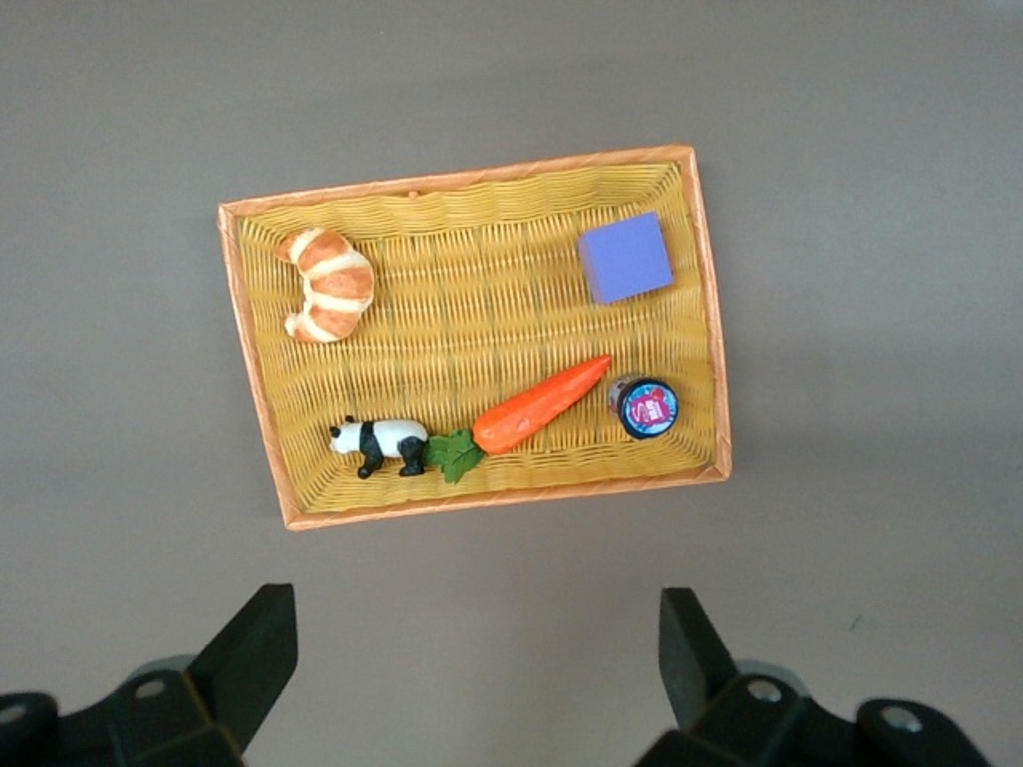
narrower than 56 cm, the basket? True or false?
True
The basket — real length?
Roughly 39.9 cm at its longest.
